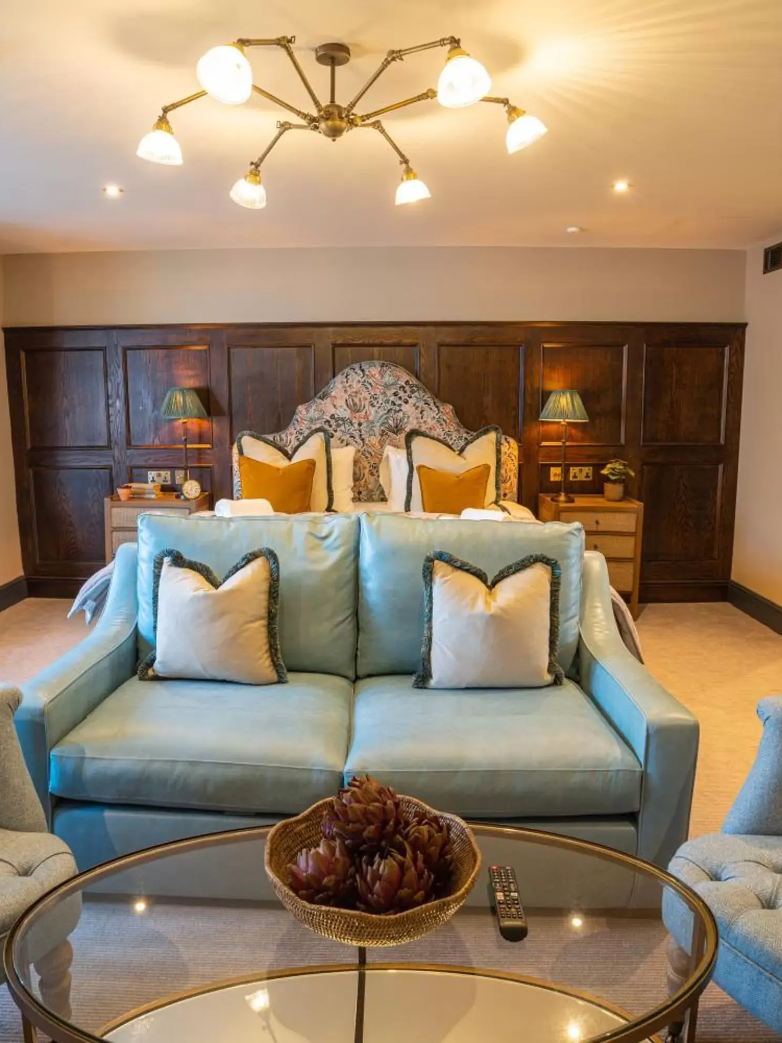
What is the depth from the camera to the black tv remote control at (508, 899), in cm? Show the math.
Edge pixels: (498, 865), (515, 942)
Real size across the view ~ 15.3 cm
Apparent size = sqrt((515 - 498)**2 + (942 - 865)**2) = 79 px
Focal length ~ 790 px
Distance = focal length * real size / apparent size = 790 * 15.3 / 79 = 153.0 cm
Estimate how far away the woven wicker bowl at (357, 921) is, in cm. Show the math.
Edge pixels: (264, 866), (482, 866)
Real size across the view ~ 36.2 cm
Apparent size = 482 - 264 = 218 px
Distance = focal length * real size / apparent size = 790 * 36.2 / 218 = 131.2 cm
